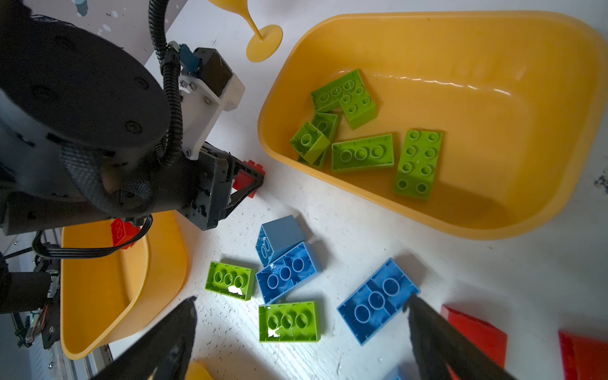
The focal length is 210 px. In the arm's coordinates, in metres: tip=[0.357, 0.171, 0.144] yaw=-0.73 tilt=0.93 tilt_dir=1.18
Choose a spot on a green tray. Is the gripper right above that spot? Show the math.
Green tray: at (493, 132)
Going straight down, the gripper lands at: (351, 294)
Error right in the picture ≈ 0.137 m
Error up in the picture ≈ 0.127 m
Picture right, in the arm's axes = (cos(yaw), sin(yaw)) = (cos(-0.73), sin(-0.73)) = (0.745, -0.667)
Picture up, in the arm's axes = (-sin(yaw), cos(yaw)) = (0.667, 0.745)
Move = error right × picture right + error up × picture up = 0.137 × (0.745, -0.667) + 0.127 × (0.667, 0.745) = (0.187, 0.003) m
New position = tip + move = (0.357, 0.171) + (0.187, 0.003) = (0.544, 0.174) m
Length of the move = √(0.187² + 0.003²) = 0.187 m
Lined up (within 0.02 m)? 0.187 ≥ 0.02, so no
